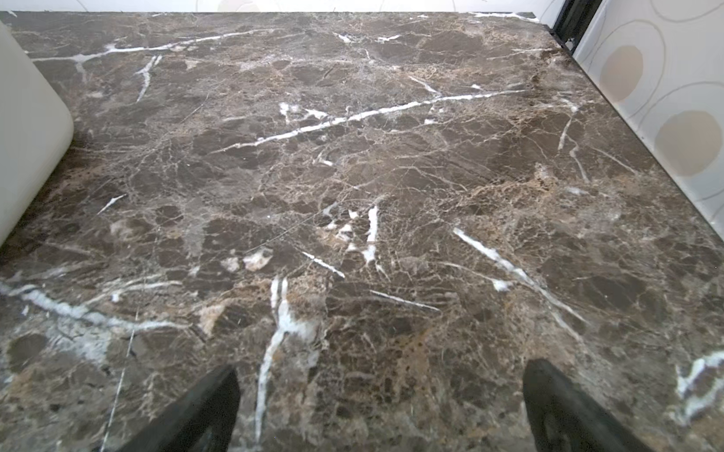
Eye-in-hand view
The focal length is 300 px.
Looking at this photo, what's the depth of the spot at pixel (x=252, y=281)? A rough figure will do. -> 0.17 m
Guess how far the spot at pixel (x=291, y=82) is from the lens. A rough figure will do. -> 0.27 m
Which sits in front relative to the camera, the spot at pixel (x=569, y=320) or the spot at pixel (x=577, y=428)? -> the spot at pixel (x=577, y=428)
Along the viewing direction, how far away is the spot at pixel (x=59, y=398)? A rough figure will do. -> 0.15 m
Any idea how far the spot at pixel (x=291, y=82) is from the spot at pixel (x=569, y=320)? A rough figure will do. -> 0.28 m
